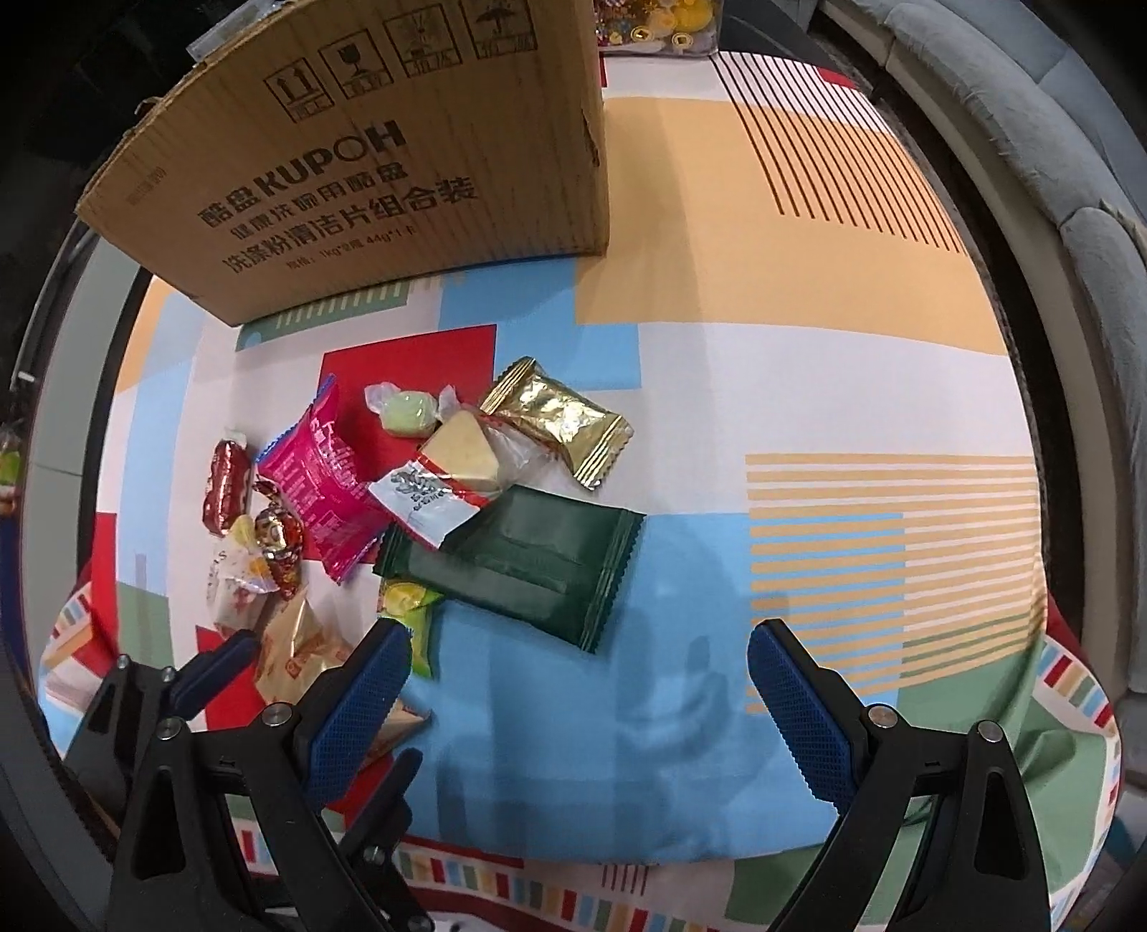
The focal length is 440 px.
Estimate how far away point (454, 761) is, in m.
0.159
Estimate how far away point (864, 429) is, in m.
0.160
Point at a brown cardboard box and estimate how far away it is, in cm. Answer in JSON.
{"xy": [412, 130], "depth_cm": 9.6}
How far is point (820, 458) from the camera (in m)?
0.161
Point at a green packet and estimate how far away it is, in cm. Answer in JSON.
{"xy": [535, 558], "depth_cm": 15.4}
